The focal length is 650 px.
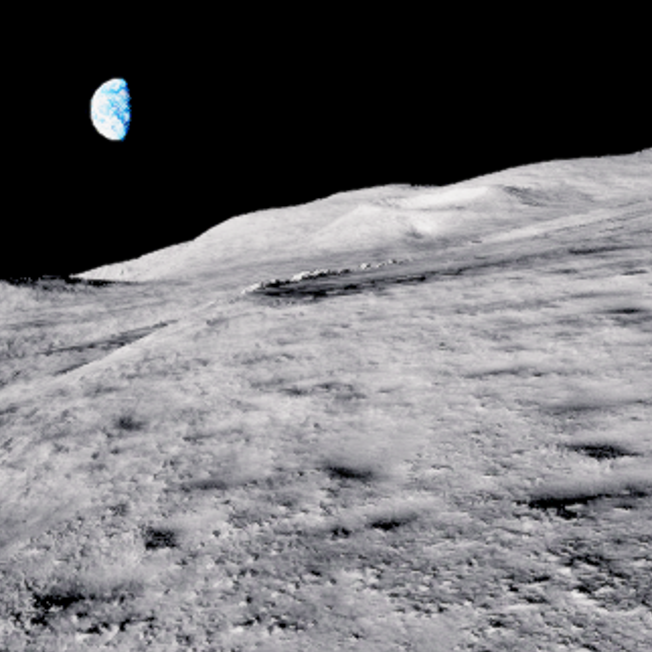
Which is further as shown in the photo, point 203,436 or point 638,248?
point 638,248

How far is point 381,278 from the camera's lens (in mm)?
23290

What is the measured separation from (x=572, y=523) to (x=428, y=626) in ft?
4.75

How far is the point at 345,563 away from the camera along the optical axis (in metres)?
4.68

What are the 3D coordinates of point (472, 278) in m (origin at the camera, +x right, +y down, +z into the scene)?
(3.59, -1.12, 15.69)

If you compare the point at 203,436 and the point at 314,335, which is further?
the point at 314,335

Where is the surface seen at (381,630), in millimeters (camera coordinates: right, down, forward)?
(324, 1759, 3670)

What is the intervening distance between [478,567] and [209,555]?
2441 mm

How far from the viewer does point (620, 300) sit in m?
10.6

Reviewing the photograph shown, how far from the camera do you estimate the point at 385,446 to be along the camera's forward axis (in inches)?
279

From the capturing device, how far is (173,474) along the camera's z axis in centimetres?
799

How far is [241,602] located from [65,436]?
26.9ft

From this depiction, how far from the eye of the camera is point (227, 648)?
3.91 m

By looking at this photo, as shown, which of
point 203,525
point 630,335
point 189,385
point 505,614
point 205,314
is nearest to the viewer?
point 505,614

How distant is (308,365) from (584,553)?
8.12 meters

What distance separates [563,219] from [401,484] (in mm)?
32184

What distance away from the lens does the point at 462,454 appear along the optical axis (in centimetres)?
632

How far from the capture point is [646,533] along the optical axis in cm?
403

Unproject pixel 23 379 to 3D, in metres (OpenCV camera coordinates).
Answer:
(-24.78, 4.56, 53.96)

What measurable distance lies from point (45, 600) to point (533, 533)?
400 cm

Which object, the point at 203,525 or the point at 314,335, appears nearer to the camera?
the point at 203,525

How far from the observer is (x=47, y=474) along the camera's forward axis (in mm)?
9539

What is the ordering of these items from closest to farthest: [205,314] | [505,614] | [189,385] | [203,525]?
1. [505,614]
2. [203,525]
3. [189,385]
4. [205,314]
